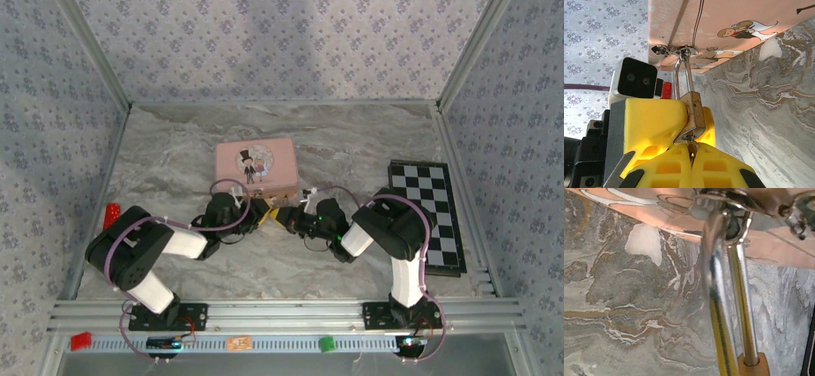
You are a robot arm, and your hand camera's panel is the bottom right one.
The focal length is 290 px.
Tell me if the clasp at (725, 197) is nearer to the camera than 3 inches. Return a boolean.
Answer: true
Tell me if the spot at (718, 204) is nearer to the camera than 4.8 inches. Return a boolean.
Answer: true
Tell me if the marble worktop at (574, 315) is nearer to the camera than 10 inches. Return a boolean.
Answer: true
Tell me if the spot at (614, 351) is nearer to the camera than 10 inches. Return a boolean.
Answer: true
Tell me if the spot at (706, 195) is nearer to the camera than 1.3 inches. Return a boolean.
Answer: false
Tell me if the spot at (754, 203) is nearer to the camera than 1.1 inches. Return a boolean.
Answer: false
